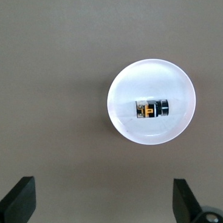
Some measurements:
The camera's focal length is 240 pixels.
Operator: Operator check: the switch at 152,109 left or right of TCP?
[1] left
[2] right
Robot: [2] right
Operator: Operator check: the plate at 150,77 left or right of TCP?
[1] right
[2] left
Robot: [1] right
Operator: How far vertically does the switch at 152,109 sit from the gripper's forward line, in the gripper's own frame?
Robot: Up: 3mm
